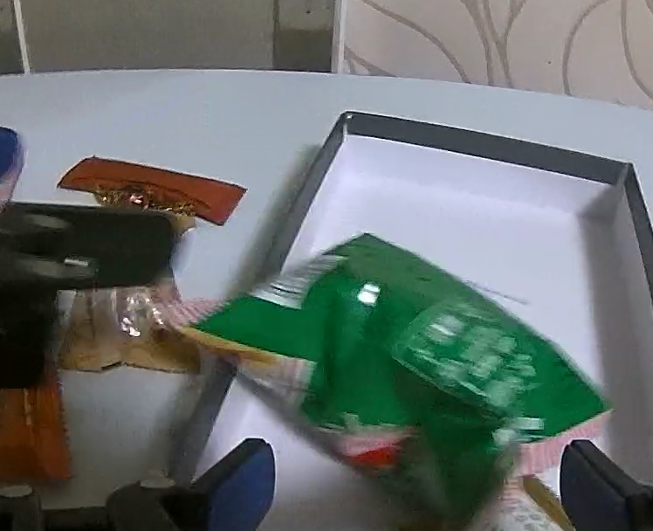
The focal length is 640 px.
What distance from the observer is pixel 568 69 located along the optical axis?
61.4 centimetres

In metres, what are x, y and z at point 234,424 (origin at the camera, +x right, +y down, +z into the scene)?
(-0.036, 0.059, 0.240)

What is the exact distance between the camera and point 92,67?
0.622 metres

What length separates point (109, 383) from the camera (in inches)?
10.86

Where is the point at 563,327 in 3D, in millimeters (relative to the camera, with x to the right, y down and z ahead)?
(114, 29, 299)

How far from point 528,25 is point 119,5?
400mm

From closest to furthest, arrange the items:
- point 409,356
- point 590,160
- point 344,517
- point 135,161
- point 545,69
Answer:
point 409,356 → point 344,517 → point 590,160 → point 135,161 → point 545,69

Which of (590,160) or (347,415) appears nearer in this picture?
(347,415)

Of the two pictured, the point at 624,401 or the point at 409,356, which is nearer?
the point at 409,356

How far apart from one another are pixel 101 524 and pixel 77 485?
0.551 feet

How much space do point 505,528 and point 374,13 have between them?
0.546 meters

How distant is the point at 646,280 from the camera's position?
28.1 cm

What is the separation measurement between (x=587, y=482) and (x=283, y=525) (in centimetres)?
13.6

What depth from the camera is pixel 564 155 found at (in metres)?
0.362

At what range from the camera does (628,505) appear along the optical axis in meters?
0.093

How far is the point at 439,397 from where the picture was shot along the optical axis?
0.186 meters

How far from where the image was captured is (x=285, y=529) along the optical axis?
8.53 inches
